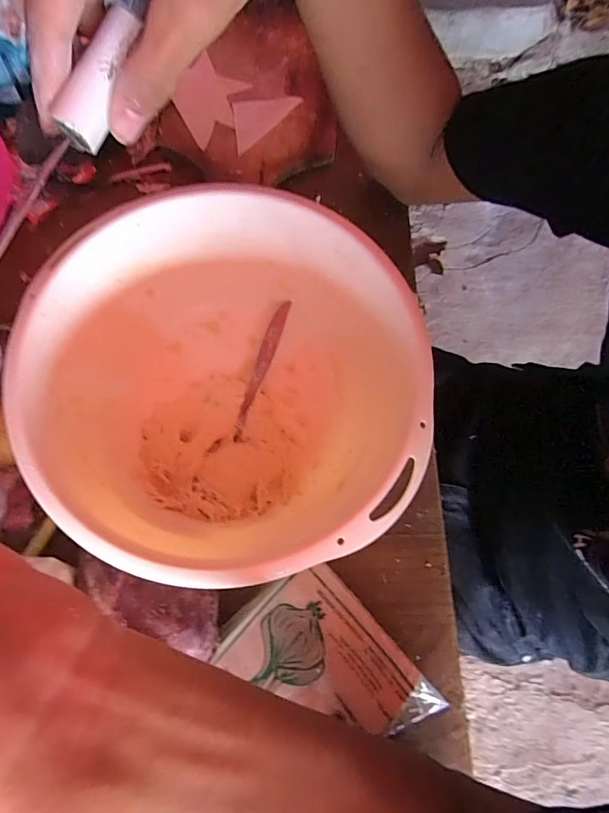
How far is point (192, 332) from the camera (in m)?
0.25
